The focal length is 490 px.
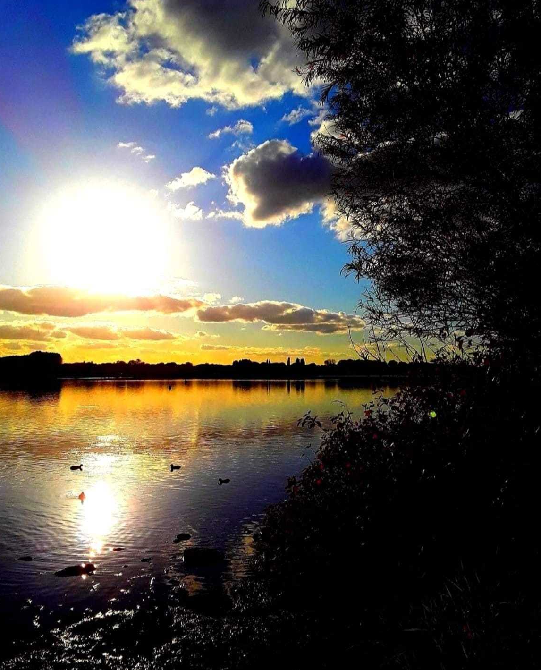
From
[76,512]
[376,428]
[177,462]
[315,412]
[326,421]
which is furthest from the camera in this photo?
[315,412]

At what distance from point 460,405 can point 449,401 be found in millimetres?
279

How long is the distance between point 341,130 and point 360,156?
83 cm

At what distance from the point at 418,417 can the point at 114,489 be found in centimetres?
2000

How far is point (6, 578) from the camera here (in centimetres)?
1531

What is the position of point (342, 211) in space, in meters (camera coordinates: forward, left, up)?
(13.21, -1.92, 3.30)

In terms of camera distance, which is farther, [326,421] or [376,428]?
[326,421]

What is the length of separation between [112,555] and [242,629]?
28.4ft

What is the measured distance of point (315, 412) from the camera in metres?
66.2

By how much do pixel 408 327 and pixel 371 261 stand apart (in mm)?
1979

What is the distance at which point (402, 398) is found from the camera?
15.0m

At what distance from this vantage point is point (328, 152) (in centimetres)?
1304

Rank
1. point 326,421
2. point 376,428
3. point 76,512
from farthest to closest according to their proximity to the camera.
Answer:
point 326,421, point 76,512, point 376,428

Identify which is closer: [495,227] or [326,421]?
[495,227]

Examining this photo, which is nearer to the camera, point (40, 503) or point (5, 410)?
point (40, 503)

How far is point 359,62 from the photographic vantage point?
36.7ft

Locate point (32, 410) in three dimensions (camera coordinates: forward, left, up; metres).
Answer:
(71.49, 34.55, -10.96)

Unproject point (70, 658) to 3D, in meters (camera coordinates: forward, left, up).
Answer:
(10.47, 4.23, -6.86)

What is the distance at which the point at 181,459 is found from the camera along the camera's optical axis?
36395mm

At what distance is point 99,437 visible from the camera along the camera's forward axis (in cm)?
4862

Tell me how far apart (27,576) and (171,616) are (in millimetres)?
6208

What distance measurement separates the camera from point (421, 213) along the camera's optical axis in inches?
459

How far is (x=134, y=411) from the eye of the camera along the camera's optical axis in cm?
7543
